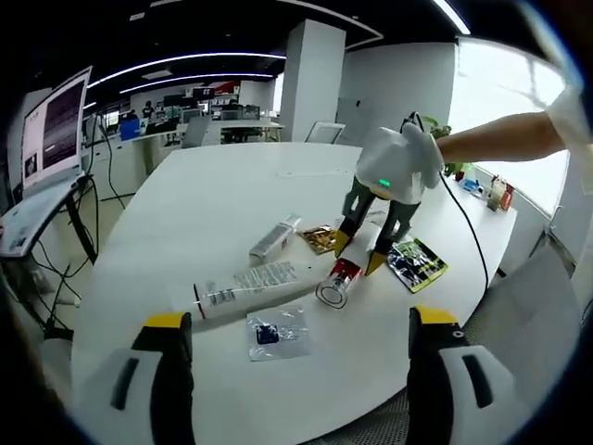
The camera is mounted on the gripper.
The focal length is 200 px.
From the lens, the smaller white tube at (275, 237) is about 28.3 cm away.
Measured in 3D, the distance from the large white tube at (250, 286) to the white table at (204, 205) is 27.2 cm.
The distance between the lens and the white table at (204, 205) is 40.1 cm.
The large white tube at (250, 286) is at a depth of 21.0 cm.
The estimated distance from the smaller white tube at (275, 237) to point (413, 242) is 26.7 cm.
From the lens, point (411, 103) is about 210.0 cm away.
